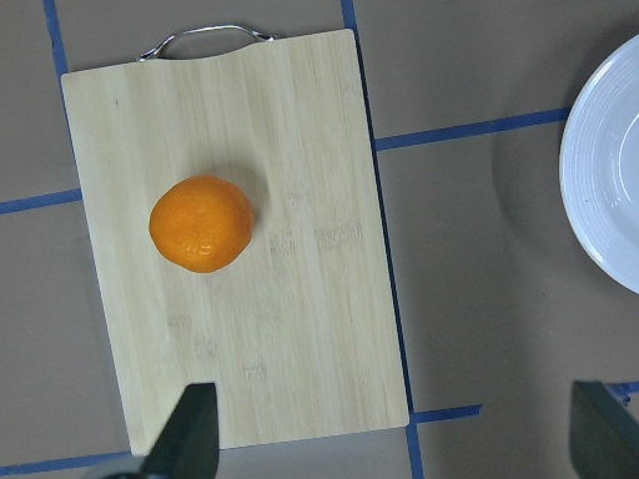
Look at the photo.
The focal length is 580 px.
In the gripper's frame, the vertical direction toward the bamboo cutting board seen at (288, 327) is down.
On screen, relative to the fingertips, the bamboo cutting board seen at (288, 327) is higher.
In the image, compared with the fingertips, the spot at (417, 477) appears lower.
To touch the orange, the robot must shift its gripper 11.4 cm left, 0.8 cm up and 25.3 cm forward.
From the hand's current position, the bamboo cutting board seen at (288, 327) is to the left.
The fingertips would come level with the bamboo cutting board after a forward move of 31.9 cm.
